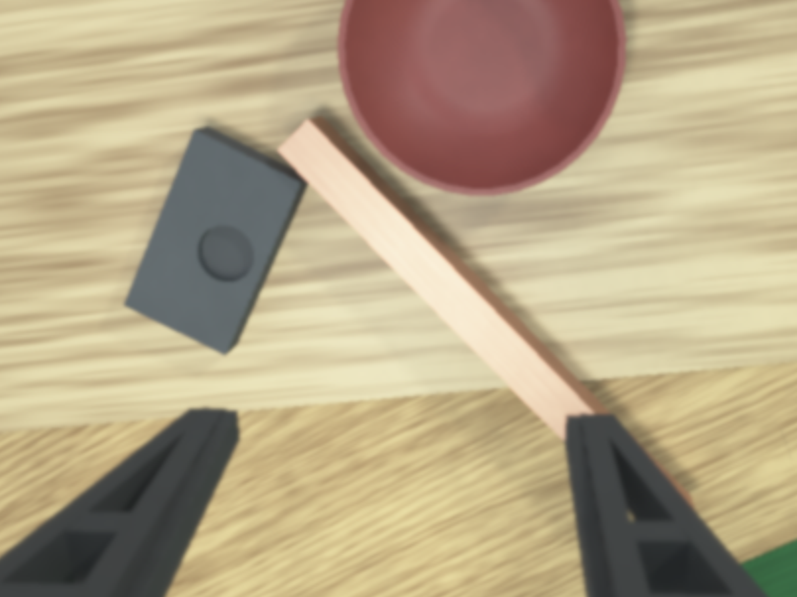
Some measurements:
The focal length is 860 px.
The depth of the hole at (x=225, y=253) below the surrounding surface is 0.5 centimeters.
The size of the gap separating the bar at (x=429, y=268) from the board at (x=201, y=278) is 0.4 centimeters.
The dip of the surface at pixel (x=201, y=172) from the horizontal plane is 0 degrees.
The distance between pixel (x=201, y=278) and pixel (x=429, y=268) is 10.4 centimeters.
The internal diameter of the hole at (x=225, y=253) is 2.6 centimeters.
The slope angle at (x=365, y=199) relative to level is 1 degree.
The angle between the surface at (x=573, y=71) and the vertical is 50 degrees.
